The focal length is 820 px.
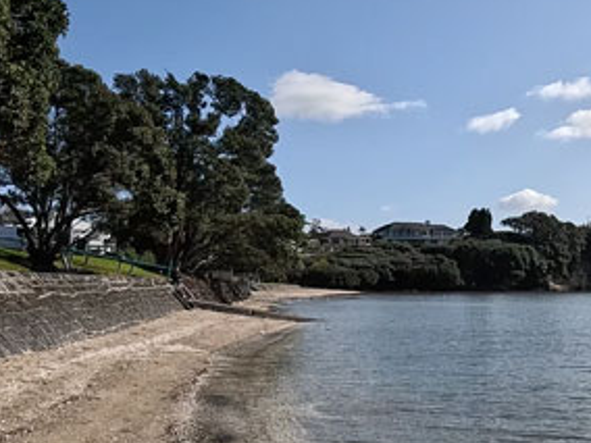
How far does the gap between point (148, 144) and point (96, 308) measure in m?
14.2

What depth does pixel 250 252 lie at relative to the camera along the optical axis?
7319cm

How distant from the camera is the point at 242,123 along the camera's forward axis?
2696 inches

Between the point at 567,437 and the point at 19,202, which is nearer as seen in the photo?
the point at 567,437

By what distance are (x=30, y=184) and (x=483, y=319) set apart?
118ft

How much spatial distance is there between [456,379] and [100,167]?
26912mm

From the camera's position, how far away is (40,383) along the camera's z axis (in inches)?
801

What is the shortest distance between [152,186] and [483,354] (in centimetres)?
2387

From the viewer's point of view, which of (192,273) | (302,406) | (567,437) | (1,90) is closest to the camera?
(567,437)

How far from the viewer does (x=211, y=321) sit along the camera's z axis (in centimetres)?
5041

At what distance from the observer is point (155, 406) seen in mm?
18950

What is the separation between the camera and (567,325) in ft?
190

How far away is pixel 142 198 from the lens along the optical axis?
5019 centimetres

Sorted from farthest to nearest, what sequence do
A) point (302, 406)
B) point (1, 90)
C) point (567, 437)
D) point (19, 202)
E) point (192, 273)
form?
point (192, 273)
point (19, 202)
point (1, 90)
point (302, 406)
point (567, 437)

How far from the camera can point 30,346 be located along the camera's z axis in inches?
1095

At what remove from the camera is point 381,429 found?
16709 mm

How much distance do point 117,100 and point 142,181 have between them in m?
4.74

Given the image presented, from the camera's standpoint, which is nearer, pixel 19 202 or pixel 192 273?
pixel 19 202

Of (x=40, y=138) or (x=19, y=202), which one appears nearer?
(x=40, y=138)

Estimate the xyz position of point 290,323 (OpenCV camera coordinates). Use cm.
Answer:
(-9, 686, 5588)

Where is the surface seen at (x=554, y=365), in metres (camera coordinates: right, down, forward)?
(9.95, 5.53, 30.11)

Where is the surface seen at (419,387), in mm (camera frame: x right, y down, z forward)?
(3659, 4854, 23520)

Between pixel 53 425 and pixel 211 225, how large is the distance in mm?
52637
